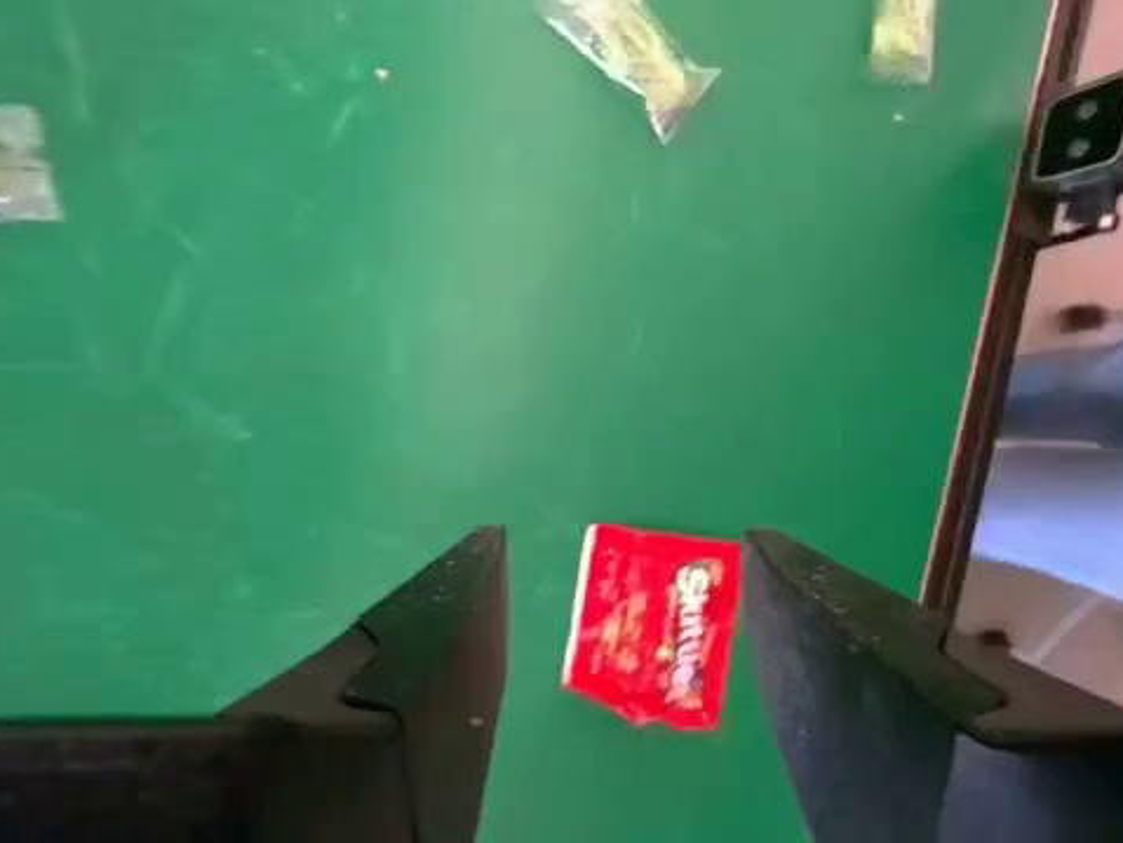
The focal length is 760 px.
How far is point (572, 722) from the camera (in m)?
0.320
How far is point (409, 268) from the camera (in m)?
0.297
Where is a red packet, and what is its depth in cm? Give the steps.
Pixel: (658, 576)
Endpoints: (637, 724), (666, 534)
Apparent size = √((666 - 637)² + (724 - 534)²) = 192 px
Physical size ≈ 8.0 cm
Distance = focal length × physical size / apparent size = 760 × 8.0 / 192 = 31.7 cm
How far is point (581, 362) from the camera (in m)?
0.316
